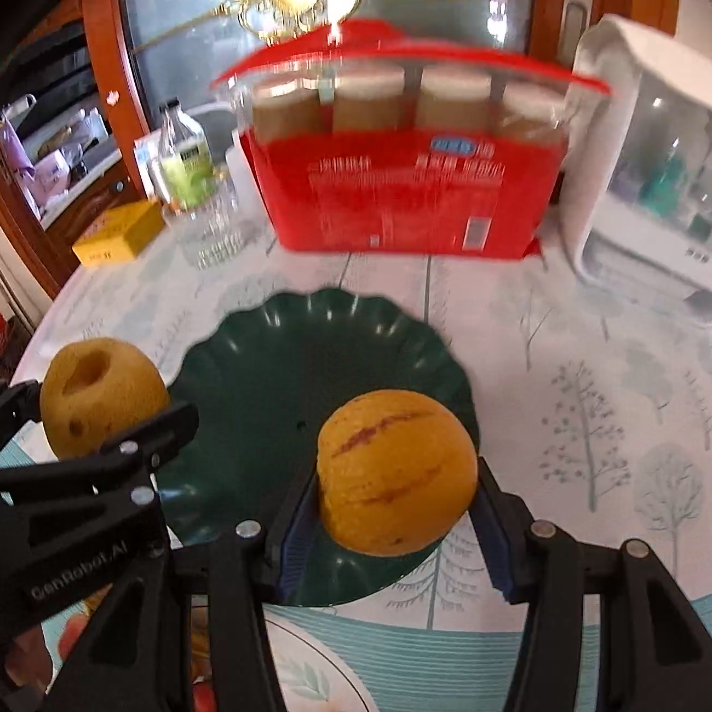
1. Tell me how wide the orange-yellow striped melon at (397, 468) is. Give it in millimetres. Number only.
49
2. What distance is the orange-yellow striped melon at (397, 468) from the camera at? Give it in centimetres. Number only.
9.1
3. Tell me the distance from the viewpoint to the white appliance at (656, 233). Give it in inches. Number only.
8.5
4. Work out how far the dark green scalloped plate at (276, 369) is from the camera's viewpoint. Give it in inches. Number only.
10.1
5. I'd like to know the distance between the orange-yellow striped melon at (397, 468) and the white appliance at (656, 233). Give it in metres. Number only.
0.312
